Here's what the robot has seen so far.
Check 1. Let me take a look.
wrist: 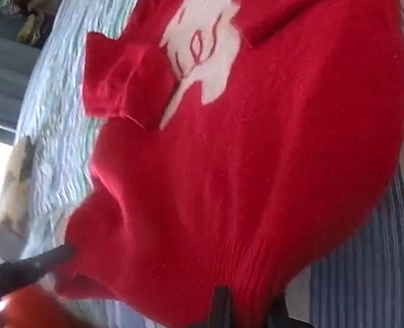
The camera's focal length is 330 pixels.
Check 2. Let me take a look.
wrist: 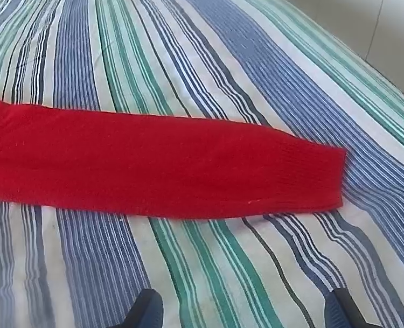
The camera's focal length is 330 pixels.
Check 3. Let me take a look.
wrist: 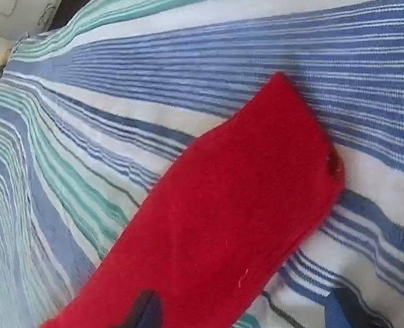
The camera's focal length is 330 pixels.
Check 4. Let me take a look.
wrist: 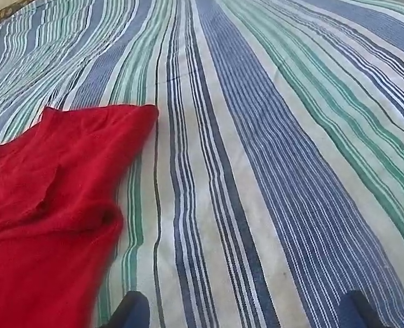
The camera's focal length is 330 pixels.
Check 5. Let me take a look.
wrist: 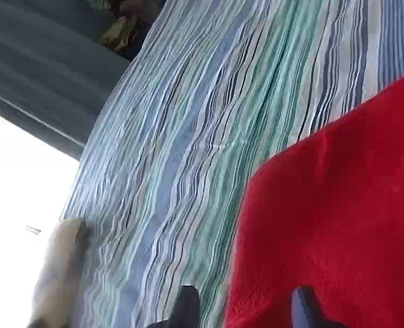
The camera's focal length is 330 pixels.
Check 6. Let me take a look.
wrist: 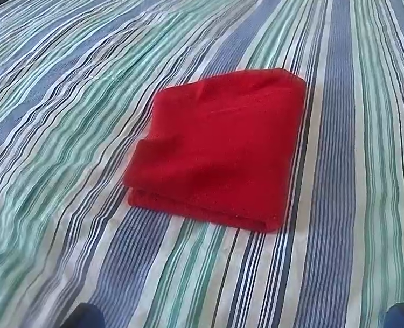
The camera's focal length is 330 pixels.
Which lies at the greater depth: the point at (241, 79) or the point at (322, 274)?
The point at (241, 79).
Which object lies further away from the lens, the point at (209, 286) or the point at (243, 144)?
The point at (243, 144).
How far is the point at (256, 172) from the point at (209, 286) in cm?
Approximately 13.1 cm.
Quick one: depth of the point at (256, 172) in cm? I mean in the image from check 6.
Approximately 35.7 cm.
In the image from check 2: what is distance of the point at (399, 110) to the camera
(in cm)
Approximately 27.2 cm.
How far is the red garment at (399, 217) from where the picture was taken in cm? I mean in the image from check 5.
Approximately 13.8 cm.
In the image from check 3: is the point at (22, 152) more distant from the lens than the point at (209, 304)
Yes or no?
Yes.
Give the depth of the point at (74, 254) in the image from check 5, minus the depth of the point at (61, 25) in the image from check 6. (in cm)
-18.2 cm.
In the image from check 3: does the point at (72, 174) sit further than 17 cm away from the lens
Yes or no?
Yes.
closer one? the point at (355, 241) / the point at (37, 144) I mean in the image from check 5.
The point at (355, 241).
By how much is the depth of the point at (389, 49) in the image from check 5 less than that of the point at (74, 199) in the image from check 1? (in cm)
25.9 cm.
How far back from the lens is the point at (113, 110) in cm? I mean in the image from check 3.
Approximately 29.7 cm.
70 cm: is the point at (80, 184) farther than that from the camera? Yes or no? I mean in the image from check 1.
No.
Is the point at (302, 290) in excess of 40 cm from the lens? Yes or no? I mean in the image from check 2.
No.
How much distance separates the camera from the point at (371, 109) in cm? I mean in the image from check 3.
Approximately 10.2 cm.
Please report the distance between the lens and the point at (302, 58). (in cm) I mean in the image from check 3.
Approximately 13.4 cm.
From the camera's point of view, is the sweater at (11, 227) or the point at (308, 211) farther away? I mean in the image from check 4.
The sweater at (11, 227).
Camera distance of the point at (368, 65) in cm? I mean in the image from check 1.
Approximately 14.6 cm.
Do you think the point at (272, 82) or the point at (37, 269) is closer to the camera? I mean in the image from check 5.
The point at (272, 82).
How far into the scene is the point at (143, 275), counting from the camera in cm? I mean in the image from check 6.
Approximately 31.5 cm.
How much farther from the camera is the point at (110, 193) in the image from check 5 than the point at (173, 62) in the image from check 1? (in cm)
23.9 cm.
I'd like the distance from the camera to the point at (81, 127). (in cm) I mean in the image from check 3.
Approximately 36.5 cm.
